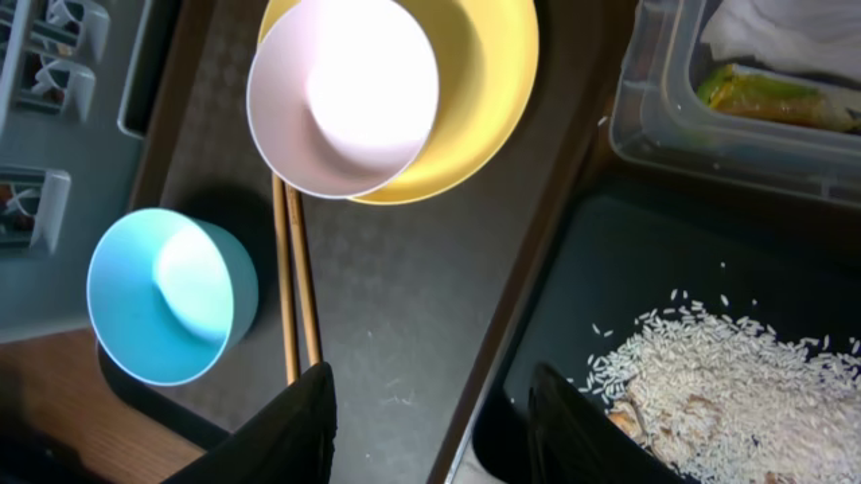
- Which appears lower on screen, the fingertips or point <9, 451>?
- Point <9, 451> is lower in the camera image.
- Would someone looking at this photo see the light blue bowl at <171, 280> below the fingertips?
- No.
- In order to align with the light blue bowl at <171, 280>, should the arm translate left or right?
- Looks like left.
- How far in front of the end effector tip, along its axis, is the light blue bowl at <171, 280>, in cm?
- Roughly 21.9 cm.
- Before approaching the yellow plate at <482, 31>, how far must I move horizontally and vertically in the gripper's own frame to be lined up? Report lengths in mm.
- In the end effector's frame, pointing the fingers straight at the yellow plate at <482, 31> calls for a shift of 33 mm right and 77 mm up.
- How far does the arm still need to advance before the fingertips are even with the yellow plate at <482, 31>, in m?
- Roughly 0.232 m ahead of the tips.
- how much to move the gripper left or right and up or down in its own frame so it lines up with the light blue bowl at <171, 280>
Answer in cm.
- The gripper should go 19.9 cm left and 9.7 cm down.
